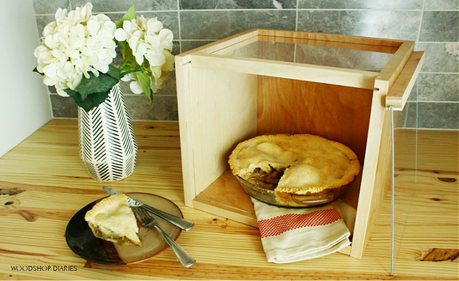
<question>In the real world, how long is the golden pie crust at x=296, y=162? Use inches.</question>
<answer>9.2in.</answer>
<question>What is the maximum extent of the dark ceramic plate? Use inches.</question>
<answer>7.5in.</answer>
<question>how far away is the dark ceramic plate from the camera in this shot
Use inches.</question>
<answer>41.9in.</answer>
